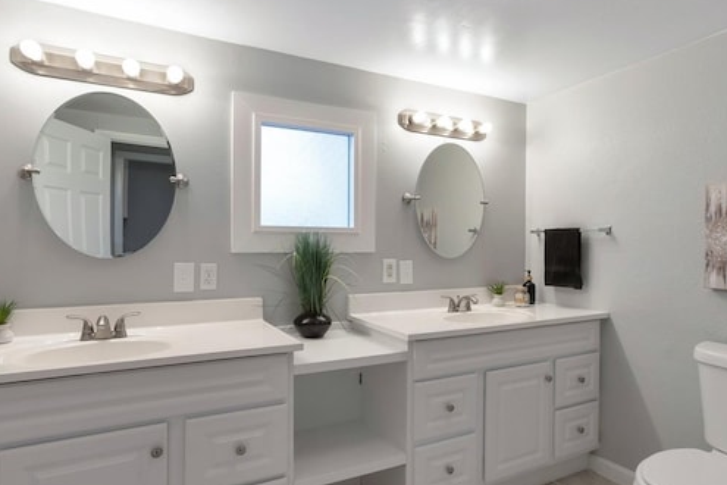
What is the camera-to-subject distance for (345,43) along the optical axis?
6.79ft

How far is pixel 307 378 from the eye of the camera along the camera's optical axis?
2.13 m

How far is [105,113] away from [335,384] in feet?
5.09

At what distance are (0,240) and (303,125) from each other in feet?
4.25

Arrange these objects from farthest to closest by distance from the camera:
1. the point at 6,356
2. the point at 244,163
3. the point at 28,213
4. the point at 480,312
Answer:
the point at 480,312
the point at 244,163
the point at 28,213
the point at 6,356

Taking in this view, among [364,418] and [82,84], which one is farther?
[364,418]

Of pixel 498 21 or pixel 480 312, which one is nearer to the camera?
pixel 498 21

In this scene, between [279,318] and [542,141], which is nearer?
[279,318]

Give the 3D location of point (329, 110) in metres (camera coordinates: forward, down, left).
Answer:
(2.27, -0.65, 0.17)

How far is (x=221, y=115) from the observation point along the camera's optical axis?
2.05 metres

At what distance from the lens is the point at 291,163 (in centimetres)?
222

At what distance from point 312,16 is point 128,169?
0.98 metres

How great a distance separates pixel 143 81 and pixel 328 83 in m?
0.85

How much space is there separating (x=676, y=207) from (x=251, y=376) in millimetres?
2039

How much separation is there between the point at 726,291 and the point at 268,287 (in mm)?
2018

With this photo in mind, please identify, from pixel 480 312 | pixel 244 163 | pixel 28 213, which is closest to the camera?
pixel 28 213

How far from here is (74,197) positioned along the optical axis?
1.79 metres

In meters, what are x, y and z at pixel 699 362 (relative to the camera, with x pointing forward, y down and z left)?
(1.85, 0.49, -1.38)

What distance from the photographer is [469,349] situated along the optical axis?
6.44 feet

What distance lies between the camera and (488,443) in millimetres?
2006

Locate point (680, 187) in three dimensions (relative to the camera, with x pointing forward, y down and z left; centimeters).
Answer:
(211, -26, -149)

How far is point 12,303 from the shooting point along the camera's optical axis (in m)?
1.65

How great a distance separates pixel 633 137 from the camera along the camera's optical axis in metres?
2.30
